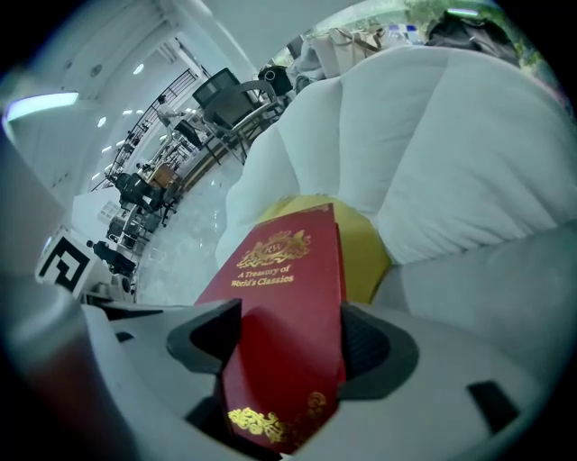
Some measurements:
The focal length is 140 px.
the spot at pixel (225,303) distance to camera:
7.3 cm
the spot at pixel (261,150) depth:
42.1 cm
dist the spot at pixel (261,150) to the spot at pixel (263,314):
48.2 cm
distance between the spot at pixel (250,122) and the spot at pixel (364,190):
79.6 cm
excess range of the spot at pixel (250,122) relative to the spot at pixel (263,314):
57.2 cm
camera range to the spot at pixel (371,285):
21.7 cm
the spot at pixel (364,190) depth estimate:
26.3 cm
